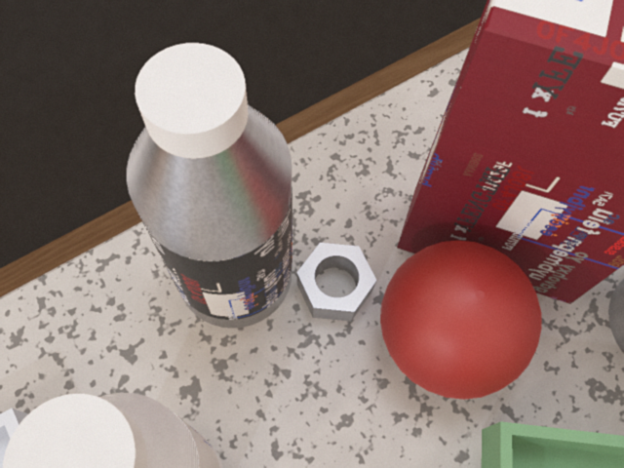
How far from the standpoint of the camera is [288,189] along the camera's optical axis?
217 millimetres

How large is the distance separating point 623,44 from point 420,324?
0.399ft

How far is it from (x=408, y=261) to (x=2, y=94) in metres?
0.569

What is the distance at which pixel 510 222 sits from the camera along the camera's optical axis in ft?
0.863

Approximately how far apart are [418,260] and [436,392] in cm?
5.4

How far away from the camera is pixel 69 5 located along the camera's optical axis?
24.96 inches

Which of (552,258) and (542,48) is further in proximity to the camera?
(552,258)

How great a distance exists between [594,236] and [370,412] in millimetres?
122

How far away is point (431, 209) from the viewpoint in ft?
0.902

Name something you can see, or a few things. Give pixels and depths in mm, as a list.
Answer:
- ball (460, 320): 243 mm
- nut (345, 262): 308 mm

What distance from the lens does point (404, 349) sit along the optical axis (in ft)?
0.843

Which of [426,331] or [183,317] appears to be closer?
[426,331]

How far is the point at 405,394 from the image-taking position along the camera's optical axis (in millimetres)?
295

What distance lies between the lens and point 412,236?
0.999ft

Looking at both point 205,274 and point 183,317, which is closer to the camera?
point 205,274

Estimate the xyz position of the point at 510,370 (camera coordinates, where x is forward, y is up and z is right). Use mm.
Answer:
(251, -53, 77)

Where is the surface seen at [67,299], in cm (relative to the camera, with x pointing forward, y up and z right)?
(30.8, -3.1, -11.7)

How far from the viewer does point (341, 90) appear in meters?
1.083
